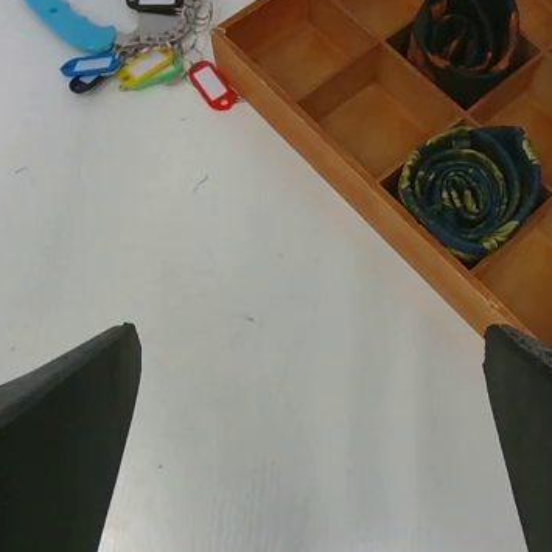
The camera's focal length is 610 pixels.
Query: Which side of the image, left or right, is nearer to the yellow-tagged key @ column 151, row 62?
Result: left
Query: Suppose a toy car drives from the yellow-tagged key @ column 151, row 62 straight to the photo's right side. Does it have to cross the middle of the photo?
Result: yes
